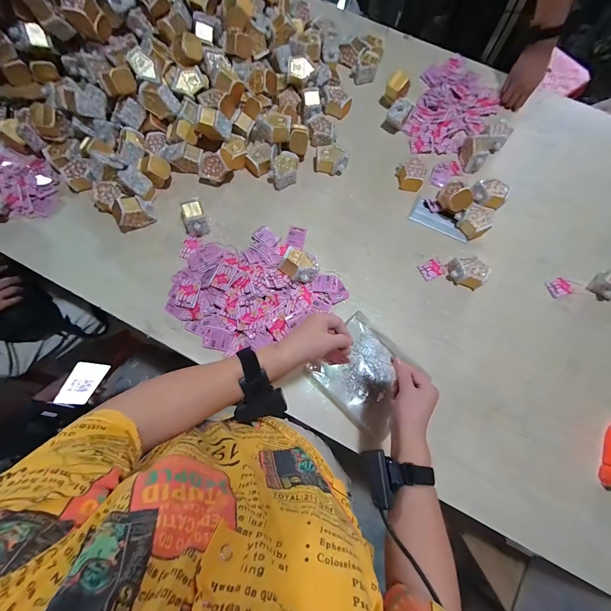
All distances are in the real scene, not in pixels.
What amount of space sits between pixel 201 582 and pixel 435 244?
2.442 ft

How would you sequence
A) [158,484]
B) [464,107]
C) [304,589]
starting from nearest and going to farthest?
[304,589]
[158,484]
[464,107]

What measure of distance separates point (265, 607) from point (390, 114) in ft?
3.142

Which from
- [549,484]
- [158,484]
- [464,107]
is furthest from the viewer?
[464,107]

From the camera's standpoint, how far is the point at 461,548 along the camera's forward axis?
0.801m

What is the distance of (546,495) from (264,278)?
29.27 inches

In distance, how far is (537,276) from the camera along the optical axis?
70.3 centimetres

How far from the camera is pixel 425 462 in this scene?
0.408 m

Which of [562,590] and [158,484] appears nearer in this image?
[158,484]

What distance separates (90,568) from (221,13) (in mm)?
1050

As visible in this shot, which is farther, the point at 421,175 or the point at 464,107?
the point at 464,107

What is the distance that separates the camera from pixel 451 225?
2.424 ft

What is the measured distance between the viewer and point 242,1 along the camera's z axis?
69.5 centimetres

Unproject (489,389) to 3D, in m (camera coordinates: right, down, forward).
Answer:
(0.392, 0.180, 0.624)

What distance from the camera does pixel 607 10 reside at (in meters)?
1.509

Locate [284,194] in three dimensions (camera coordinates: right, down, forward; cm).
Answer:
(-5.6, -30.1, 79.2)

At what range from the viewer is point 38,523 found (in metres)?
0.196

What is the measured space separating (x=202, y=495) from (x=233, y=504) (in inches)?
1.07

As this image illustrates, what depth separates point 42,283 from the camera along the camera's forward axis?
771mm

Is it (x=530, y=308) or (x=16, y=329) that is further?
(x=16, y=329)

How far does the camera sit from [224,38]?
749 millimetres

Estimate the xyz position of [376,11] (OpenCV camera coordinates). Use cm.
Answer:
(33.9, -139.8, 139.0)

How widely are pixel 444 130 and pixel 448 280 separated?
0.433 metres
